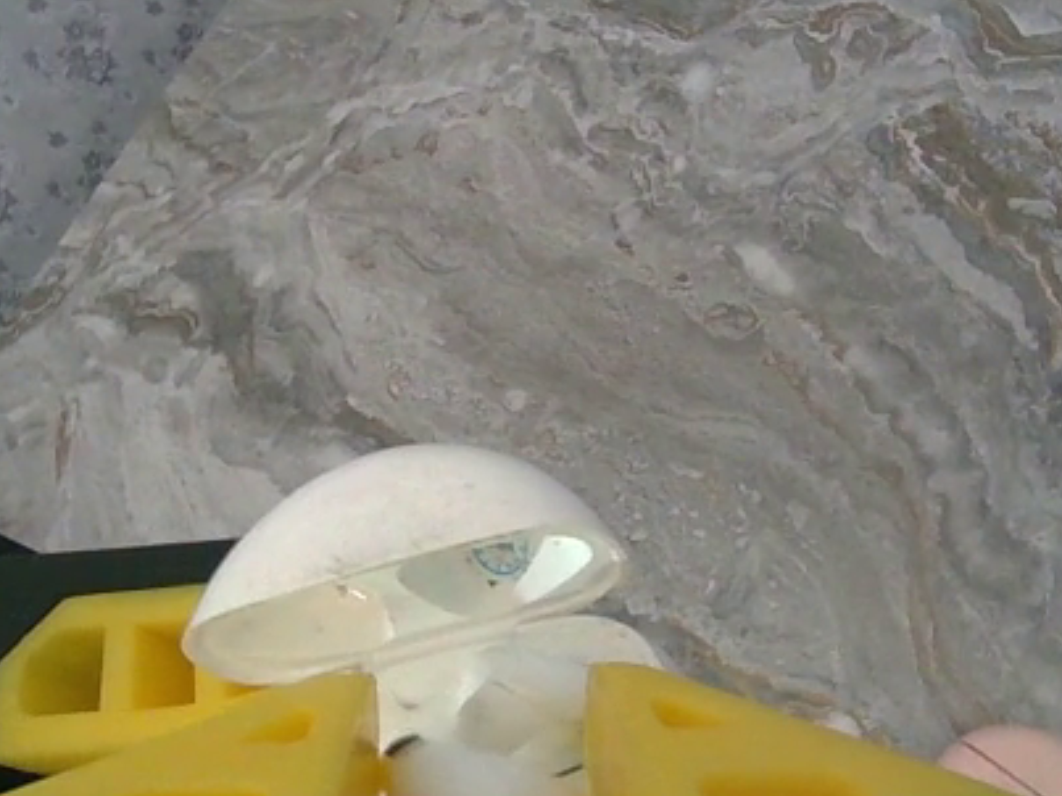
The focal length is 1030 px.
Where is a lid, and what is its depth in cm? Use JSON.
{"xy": [415, 552], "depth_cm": 9.8}
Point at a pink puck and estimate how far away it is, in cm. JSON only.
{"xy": [1026, 763], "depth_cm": 27.5}
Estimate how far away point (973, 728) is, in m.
0.302
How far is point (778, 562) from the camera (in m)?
0.351
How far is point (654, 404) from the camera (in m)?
0.402
